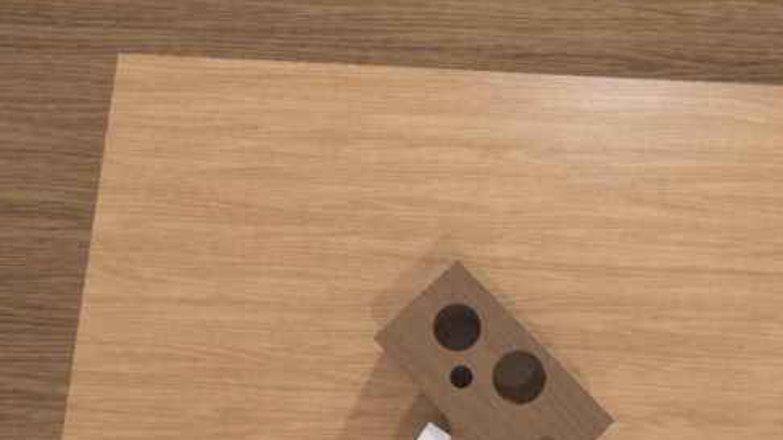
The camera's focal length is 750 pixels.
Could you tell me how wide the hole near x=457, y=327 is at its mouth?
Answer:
approximately 3.2 centimetres
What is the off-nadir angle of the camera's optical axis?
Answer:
approximately 17 deg
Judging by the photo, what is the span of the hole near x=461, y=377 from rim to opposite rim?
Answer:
approximately 1.5 centimetres
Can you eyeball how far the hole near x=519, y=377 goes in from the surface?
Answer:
approximately 2.7 centimetres
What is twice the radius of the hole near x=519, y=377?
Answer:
approximately 3.5 centimetres
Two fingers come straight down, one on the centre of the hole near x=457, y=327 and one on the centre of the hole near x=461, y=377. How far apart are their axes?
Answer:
approximately 3.3 centimetres
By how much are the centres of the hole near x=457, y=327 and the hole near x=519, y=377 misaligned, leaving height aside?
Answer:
approximately 5.2 centimetres
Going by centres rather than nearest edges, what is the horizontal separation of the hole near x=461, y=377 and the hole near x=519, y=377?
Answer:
approximately 3.8 centimetres
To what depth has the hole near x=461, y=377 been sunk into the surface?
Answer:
approximately 2.7 centimetres
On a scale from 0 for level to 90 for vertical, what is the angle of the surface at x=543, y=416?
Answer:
approximately 0 deg
